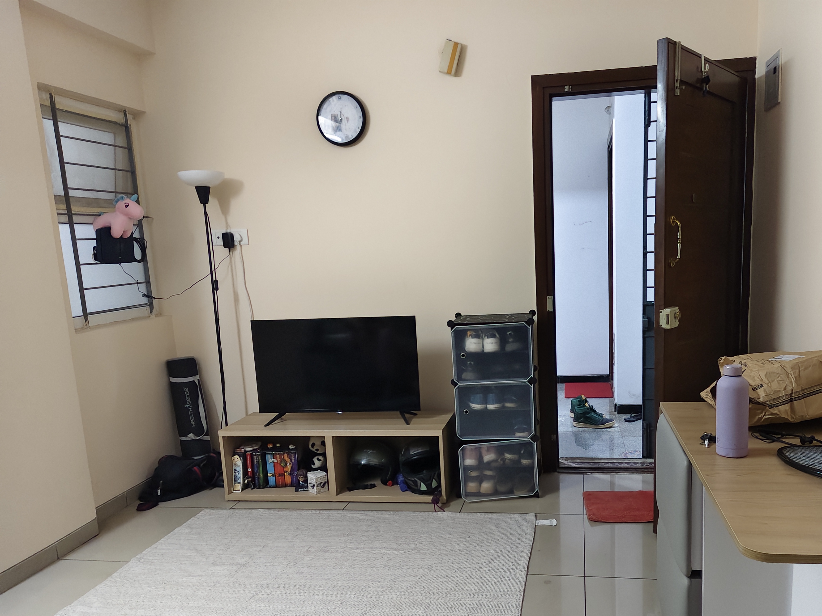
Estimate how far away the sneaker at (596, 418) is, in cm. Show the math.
Edge pixels: (572, 420), (615, 423)
True size across the line of sight ≈ 30.2 cm
Apparent size = sqrt((615 - 572)^2 + (423 - 420)^2) = 43 px
Focal length ≈ 670 px
Depth = focal length * true size / apparent size = 670 * 30.2 / 43 = 470.6 cm
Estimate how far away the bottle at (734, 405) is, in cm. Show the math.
Edge pixels: (732, 363), (732, 457)
True size across the line of sight ≈ 23.2 cm
Apparent size = 457 - 363 = 94 px
Depth = focal length * true size / apparent size = 670 * 23.2 / 94 = 165.4 cm
